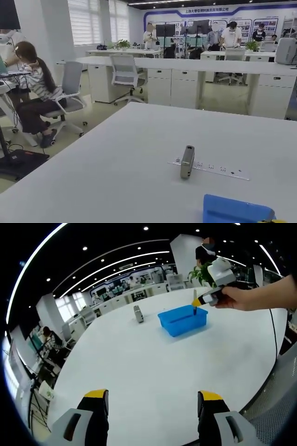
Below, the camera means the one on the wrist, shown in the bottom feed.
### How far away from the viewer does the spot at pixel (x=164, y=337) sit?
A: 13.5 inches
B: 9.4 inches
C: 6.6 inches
A

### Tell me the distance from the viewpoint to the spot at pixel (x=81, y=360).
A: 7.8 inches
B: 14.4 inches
B

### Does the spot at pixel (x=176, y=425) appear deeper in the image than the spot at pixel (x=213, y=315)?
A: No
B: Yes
A

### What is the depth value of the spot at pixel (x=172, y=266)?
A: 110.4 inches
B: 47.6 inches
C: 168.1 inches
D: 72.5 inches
C

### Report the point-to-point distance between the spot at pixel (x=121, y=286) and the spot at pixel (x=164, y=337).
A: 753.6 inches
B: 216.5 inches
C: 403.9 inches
B

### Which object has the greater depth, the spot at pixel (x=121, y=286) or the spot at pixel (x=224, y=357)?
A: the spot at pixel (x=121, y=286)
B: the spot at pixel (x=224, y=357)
A

